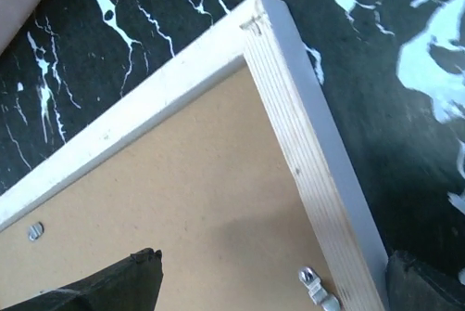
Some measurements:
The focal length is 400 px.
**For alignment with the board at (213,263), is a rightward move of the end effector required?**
No.

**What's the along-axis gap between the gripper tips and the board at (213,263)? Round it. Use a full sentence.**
In the gripper's forward direction, the gap from the tips to the board at (213,263) measures 0.02 m.

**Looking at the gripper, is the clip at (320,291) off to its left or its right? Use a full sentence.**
Relative to my fingers, the clip at (320,291) is on my right.

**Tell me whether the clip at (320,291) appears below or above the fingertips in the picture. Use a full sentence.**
The clip at (320,291) appears below the fingertips in the picture.

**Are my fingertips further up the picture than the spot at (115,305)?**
Yes.

